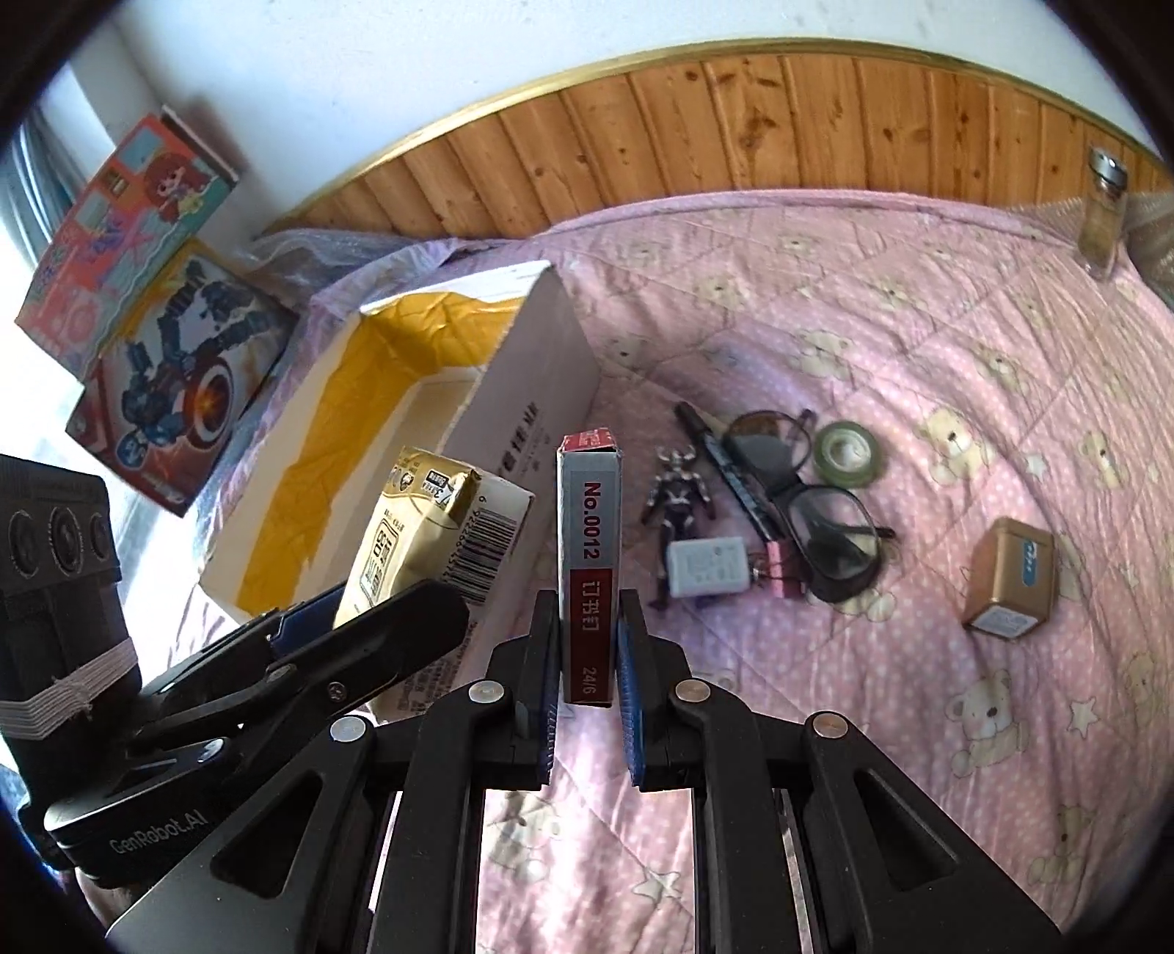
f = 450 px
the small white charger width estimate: 1.3 inches
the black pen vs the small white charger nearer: the small white charger
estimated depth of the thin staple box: 4.1 inches
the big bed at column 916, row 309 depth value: 12.0 inches
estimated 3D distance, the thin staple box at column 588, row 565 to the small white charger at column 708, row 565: 6.1 inches
